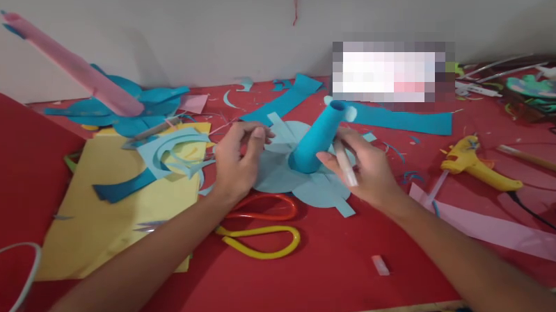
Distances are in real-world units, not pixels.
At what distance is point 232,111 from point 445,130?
419mm

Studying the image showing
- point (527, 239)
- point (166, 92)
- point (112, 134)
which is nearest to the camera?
point (527, 239)

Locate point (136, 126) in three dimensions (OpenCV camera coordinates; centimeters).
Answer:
(-28.5, -7.6, 46.1)

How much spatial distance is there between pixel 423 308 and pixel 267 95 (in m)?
0.527

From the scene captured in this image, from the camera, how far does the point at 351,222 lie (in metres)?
0.309

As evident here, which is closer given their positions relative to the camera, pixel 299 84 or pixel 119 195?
pixel 119 195

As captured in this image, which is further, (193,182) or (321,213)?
(193,182)

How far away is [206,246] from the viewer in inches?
11.86

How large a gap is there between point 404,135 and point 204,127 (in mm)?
385

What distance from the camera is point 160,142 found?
1.379ft

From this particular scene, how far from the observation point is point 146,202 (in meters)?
0.354

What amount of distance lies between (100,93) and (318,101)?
0.401 m

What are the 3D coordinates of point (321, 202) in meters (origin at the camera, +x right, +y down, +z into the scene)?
(0.066, 0.095, 0.325)

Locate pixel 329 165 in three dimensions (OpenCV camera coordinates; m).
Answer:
(0.063, 0.015, 0.270)

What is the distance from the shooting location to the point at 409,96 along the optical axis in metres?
0.608

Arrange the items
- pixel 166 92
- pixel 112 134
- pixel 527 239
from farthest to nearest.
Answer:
pixel 166 92 → pixel 112 134 → pixel 527 239

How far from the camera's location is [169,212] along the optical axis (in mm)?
341

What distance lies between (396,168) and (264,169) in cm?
22.3

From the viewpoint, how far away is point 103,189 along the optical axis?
37.5 cm

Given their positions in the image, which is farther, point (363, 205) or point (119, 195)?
point (119, 195)

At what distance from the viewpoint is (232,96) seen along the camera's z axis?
0.506 metres

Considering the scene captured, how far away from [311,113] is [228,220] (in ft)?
1.029

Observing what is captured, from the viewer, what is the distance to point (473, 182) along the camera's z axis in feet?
1.139
